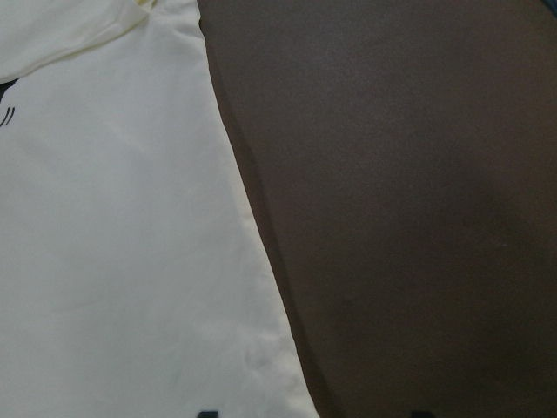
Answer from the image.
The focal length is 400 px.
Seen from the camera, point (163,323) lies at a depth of 208 millimetres.
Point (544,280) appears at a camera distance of 174 millimetres.
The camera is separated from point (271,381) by 181 millimetres.
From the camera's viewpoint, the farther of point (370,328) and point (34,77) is point (34,77).
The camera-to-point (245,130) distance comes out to 242 millimetres.
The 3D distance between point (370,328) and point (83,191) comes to 191 millimetres.
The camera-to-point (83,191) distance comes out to 253 millimetres.
